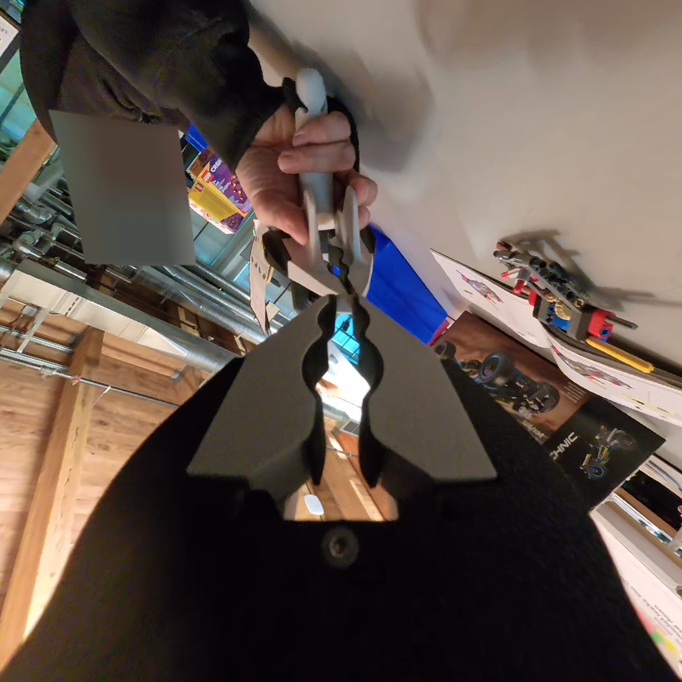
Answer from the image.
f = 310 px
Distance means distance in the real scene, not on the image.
<question>Based on this photo, what's the distance between point column 182, row 461 and point column 425, row 4?</question>
<answer>about 172 millimeters</answer>
<question>For this image, determine the depth of point column 425, row 4.</question>
<answer>about 114 millimeters</answer>
<question>How far does the camera sit from point column 342, row 9?</question>
<answer>about 146 millimeters</answer>
<question>Estimate the distance between the camera and point column 250, row 405.</question>
<answer>about 81 millimeters</answer>
<question>Point column 182, row 461 further away than point column 26, row 579?</question>
<answer>no</answer>
